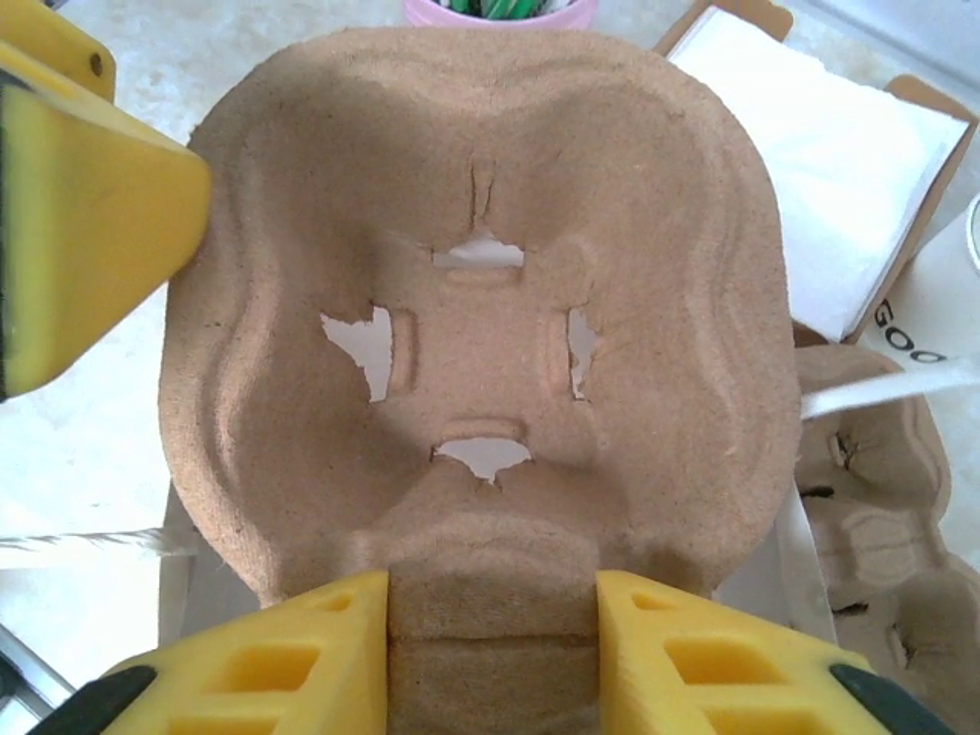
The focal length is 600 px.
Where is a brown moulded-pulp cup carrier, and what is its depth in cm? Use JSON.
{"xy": [490, 230], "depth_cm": 13.5}
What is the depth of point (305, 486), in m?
0.100
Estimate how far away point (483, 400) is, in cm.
13.8
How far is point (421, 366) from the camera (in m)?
0.138
